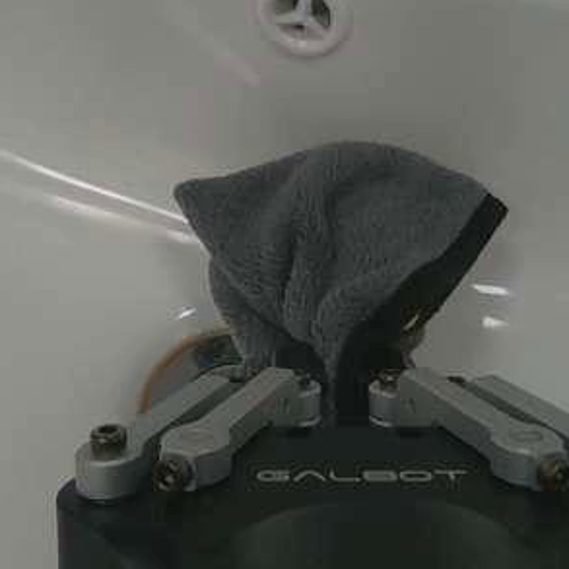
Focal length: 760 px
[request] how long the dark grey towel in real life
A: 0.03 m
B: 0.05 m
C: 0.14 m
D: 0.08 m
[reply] D: 0.08 m
